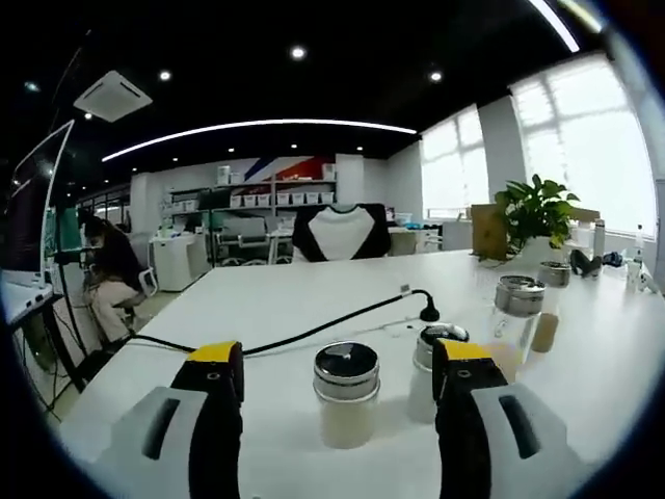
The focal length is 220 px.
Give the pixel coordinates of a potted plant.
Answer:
[535, 212]

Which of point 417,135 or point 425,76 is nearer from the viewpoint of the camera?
point 425,76

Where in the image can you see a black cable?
(313, 334)

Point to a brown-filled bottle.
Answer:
(548, 300)

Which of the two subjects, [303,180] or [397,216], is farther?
[303,180]

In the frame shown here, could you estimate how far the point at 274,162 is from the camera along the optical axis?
4.778 m

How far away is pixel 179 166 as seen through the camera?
3.922 m

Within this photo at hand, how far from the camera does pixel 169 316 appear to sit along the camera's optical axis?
1.080 feet

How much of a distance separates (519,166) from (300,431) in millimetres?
2896

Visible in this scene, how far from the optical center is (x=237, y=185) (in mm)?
4469

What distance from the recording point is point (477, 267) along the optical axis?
69.7cm

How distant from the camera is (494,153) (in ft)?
6.965

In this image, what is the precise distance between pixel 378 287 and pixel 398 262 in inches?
13.11

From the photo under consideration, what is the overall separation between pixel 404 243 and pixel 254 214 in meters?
3.333

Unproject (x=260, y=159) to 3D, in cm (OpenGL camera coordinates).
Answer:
(-191.6, 212.0, -473.4)

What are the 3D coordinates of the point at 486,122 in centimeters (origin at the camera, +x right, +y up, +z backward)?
(199.6, 169.8, -209.6)

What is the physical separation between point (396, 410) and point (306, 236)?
0.934 meters

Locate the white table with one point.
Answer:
[261, 300]

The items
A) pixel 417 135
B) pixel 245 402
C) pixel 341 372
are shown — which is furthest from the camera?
pixel 417 135

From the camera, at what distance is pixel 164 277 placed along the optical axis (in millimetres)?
2262

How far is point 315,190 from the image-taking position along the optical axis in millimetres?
4862
